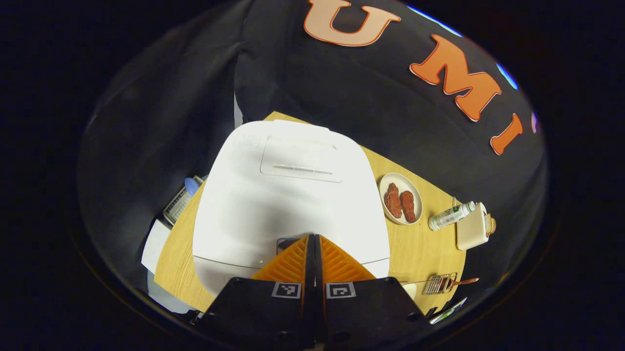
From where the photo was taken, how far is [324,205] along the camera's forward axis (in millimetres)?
189

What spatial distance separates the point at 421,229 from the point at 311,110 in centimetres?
70.5

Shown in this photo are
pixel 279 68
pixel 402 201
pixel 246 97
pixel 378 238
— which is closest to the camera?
pixel 378 238

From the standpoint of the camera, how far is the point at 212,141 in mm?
735

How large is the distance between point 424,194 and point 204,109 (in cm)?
106.7

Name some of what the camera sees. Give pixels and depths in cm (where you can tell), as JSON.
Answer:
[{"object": "white rice cooker", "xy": [288, 195], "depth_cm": 18.7}, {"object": "wooden spoon", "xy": [465, 282]}, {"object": "dark button", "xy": [285, 243], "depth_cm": 14.9}, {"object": "toaster", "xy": [471, 226]}, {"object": "wire chopstick holder", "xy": [439, 283]}, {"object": "plate", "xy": [400, 198], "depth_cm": 47.0}]

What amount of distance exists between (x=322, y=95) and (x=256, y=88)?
0.35 m

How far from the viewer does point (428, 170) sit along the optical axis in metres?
0.60

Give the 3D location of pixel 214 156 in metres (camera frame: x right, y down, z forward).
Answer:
(-0.610, -0.149, 0.834)

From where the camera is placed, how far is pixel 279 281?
7.7 cm

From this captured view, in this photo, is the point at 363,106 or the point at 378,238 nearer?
the point at 378,238

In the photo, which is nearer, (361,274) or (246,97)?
(361,274)

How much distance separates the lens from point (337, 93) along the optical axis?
52.7cm

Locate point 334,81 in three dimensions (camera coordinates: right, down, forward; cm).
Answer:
(8.4, -41.8, 48.9)

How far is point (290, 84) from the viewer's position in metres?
0.57

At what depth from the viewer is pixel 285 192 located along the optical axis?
0.19m

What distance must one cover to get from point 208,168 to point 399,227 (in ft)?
3.45

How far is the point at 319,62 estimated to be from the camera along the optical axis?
0.44m
